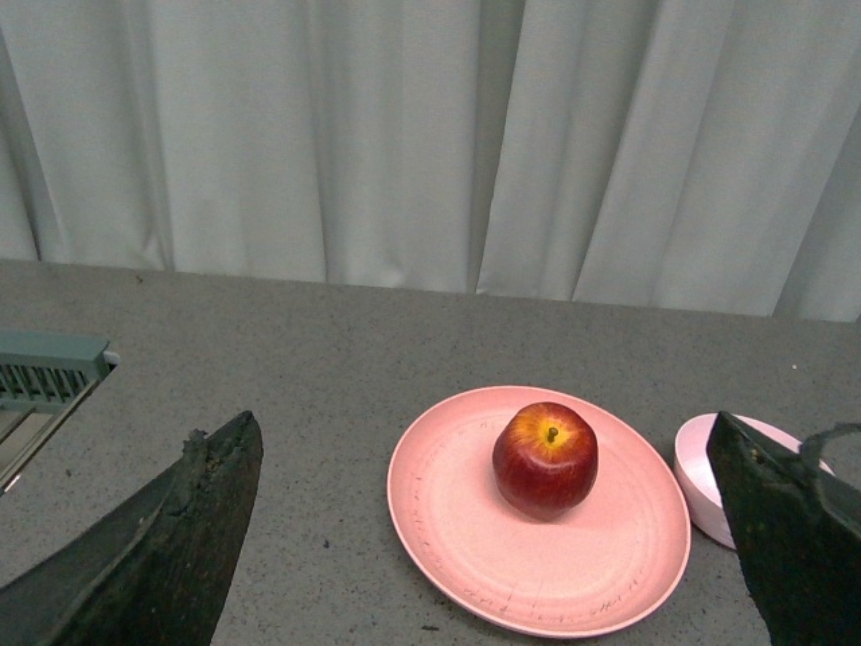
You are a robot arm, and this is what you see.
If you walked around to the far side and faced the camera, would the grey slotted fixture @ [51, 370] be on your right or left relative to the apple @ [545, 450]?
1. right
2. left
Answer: 1.
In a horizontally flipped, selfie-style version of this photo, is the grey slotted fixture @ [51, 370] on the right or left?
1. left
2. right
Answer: 2.
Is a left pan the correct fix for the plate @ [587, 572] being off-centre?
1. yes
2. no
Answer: 2.
